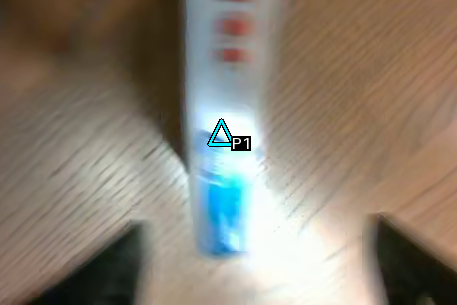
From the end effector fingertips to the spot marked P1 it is 0.05 m.
